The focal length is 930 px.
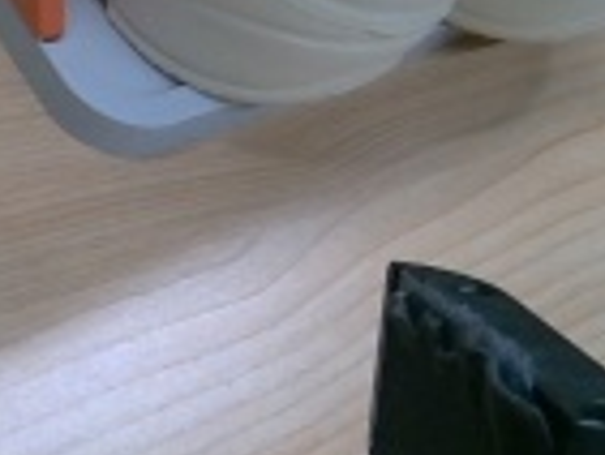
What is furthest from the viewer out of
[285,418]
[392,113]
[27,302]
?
[392,113]

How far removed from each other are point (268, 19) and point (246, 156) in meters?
0.044

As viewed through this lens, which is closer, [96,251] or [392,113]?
[96,251]

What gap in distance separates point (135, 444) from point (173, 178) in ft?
0.235

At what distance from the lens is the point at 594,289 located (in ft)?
0.966

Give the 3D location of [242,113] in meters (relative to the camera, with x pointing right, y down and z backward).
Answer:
(-0.016, -0.029, -0.248)

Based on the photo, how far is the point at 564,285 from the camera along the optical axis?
0.288 m

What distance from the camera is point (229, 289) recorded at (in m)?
0.224

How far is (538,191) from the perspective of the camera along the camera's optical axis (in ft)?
1.000

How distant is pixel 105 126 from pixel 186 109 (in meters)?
0.022

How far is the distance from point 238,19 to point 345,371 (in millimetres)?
86

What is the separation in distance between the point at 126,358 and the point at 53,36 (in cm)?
7.9

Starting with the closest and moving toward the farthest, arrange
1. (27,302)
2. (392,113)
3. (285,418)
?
(27,302) < (285,418) < (392,113)

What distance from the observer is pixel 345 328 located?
0.237 metres

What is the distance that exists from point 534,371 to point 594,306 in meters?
0.214

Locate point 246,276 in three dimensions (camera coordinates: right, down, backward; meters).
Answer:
(-0.014, 0.012, -0.229)

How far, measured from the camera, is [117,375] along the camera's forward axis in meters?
0.196

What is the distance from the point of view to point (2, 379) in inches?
7.10

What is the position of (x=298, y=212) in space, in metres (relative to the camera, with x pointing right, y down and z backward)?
(-0.002, -0.004, -0.248)

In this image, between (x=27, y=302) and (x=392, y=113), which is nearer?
(x=27, y=302)

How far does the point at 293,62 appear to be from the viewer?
225mm

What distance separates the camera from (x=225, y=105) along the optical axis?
23.7 cm
